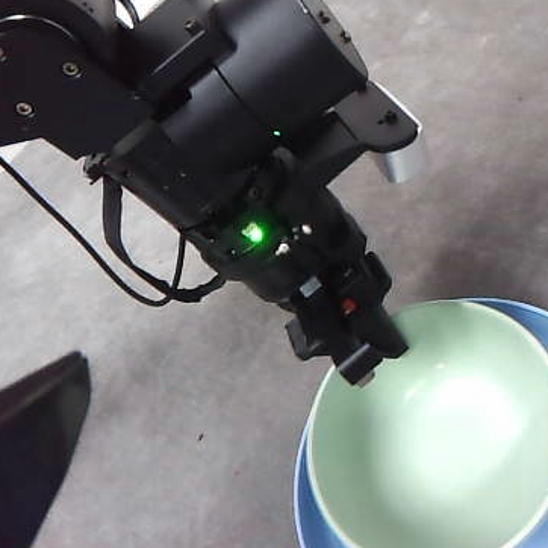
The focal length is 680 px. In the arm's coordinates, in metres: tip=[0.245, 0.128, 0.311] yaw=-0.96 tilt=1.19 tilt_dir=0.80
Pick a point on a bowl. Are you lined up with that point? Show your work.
Bowl: at (441, 454)
Spot straight below the gripper: below the picture
Error right in the picture: about -0.062 m
Error up in the picture: about 0.107 m
Picture right, in the arm's axes = (cos(yaw), sin(yaw)) = (cos(-0.96), sin(-0.96)) = (0.574, -0.819)
Picture up, in the arm's axes = (-sin(yaw), cos(yaw)) = (0.819, 0.574)
Move = error right * picture right + error up * picture up = -0.062 * (0.574, -0.819) + 0.107 * (0.819, 0.574) = (0.052, 0.112) m
Target = tip + move = (0.245, 0.128) + (0.052, 0.112) = (0.297, 0.240) m
Length of the move = sqrt(0.052^2 + 0.112^2) = 0.123 m
Lined up (within 0.02 m)? 0.123 >= 0.02, so no
